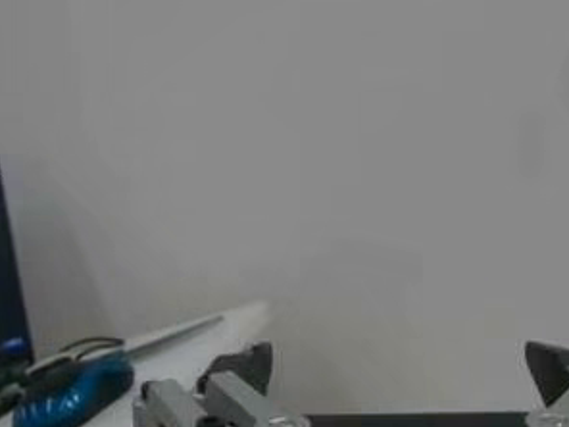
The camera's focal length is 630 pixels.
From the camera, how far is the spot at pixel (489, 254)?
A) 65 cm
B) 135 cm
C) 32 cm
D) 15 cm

A

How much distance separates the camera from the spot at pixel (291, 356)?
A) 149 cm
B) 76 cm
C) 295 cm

B

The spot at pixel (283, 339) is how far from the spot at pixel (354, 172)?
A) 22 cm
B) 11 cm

A

